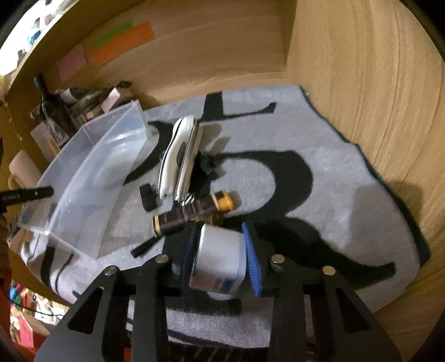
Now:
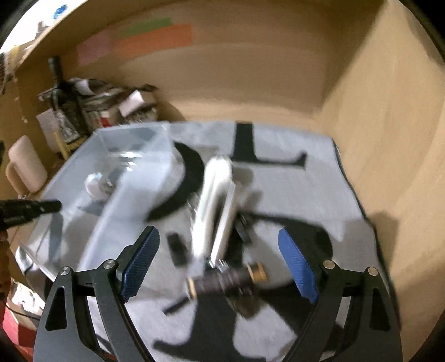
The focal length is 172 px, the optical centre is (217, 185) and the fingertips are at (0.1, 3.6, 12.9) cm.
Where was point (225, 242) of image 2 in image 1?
[188, 177]
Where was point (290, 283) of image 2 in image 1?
[263, 208]
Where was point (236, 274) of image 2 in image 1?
[199, 202]
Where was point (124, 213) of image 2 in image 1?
[105, 182]
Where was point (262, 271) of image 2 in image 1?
[228, 198]
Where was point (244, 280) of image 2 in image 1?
[207, 207]
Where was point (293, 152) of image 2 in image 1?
[261, 103]
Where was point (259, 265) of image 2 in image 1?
[224, 192]
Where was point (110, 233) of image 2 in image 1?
[92, 197]
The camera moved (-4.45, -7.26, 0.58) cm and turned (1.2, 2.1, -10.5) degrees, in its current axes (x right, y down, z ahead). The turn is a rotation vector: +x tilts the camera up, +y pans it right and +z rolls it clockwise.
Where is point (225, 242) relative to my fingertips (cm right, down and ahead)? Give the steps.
Match in image 1: (188, 177)
Lens distortion: small
Without the rotation = (188, 177) rotated by (-1.2, -2.1, 10.5) degrees = (183, 175)
Parallax in y = 175 - 242 = -67 px
Pixels from centre = 175 - 185 = -10 px
Depth = (focal length * move down - pixels from centre * move ahead) / parallax = (172 * (-7.26) - (-10) * 0.58) / (-67) = (-1248.72 - (-5.8)) / (-67) = -1242.92 / (-67) = 18.6 cm
Right of the camera: about 0.8 cm
Down from the camera: about 6.5 cm
From the fingertips = (right, down, depth) - fingertips = (0.8, 6.5, 18.6) - (0.1, 3.6, 12.9) = (0.7, 2.9, 5.7) cm
Would closing now pinch that exact spot? no
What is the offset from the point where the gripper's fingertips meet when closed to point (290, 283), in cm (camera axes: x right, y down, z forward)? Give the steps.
Match in image 1: (263, 208)
Lens distortion: too large to triangulate
Depth: about 14.9 cm
Right of the camera: about 7.8 cm
Down from the camera: about 10.5 cm
From the fingertips = (right, down, depth) - fingertips = (7.8, 10.5, 14.9) - (0.1, 3.6, 12.9) = (7.7, 6.9, 2.0) cm
Would closing now pinch that exact spot? no
